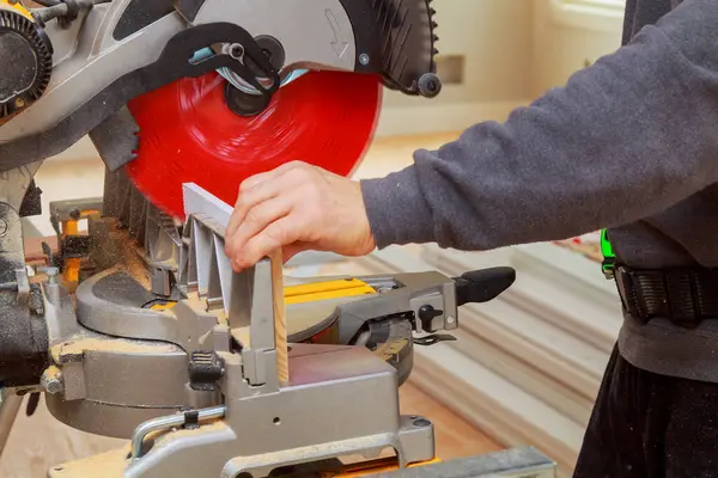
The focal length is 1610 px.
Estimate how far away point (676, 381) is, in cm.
199.3
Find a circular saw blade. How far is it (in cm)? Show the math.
Location: (248, 142)
Opposite edges: (126, 166), (379, 106)
Span in pixels = sqrt((379 - 126)**2 + (166 - 106)**2) = 260 px
Physical span ~ 32.0 cm
Distance = focal length * physical span / span in pixels = 1610 * 32.0 / 260 = 198.2 cm
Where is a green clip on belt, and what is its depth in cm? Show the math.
Location: (607, 255)
Opposite edges: (603, 230), (609, 277)
Span in pixels = sqrt((609 - 603)**2 + (277 - 230)**2) = 47 px
Physical span ~ 6.3 cm
Distance = focal length * physical span / span in pixels = 1610 * 6.3 / 47 = 215.8 cm
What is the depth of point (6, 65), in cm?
176.9
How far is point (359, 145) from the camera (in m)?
2.035
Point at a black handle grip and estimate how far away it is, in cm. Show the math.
Location: (482, 285)
Opposite edges: (456, 294), (515, 274)
Span in pixels = sqrt((515 - 456)**2 + (294 - 274)**2) = 62 px
Physical span ~ 7.8 cm
Distance = focal length * physical span / span in pixels = 1610 * 7.8 / 62 = 202.5 cm
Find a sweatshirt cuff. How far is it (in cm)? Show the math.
Location: (397, 209)
Opposite edges: (382, 178), (414, 243)
Span in pixels = sqrt((414 - 382)**2 + (243 - 178)**2) = 72 px
Physical span ~ 7.2 cm
Distance = focal length * physical span / span in pixels = 1610 * 7.2 / 72 = 161.0 cm
